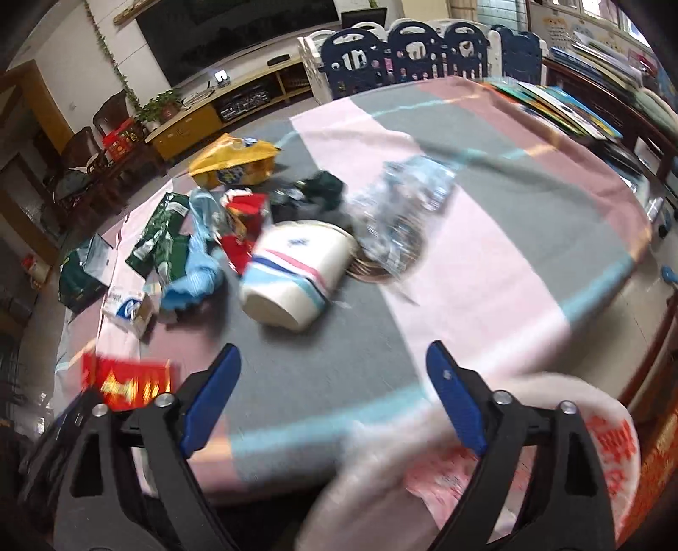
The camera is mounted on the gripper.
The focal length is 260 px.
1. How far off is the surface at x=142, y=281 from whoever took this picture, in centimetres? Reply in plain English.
The surface at x=142, y=281 sits about 30.3 cm away.
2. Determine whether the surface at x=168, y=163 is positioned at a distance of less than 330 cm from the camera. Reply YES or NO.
YES
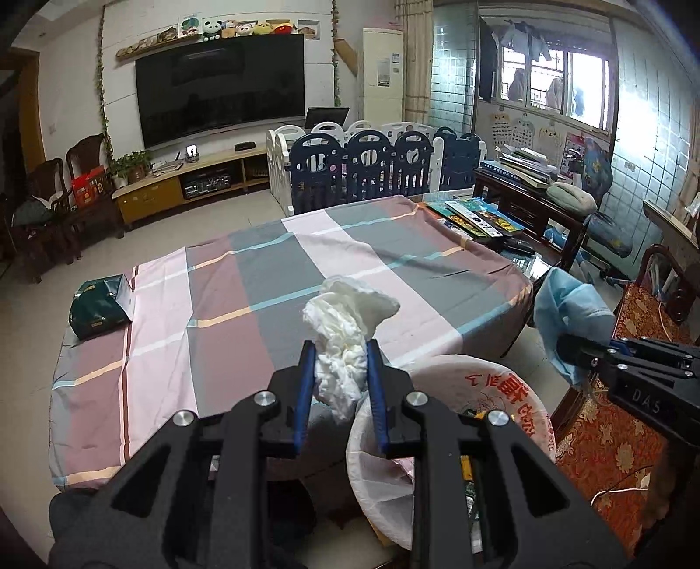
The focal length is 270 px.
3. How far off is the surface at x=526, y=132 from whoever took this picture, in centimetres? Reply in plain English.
The surface at x=526, y=132 sits about 245.0 cm away.
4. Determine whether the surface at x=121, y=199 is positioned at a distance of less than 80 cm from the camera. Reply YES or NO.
NO
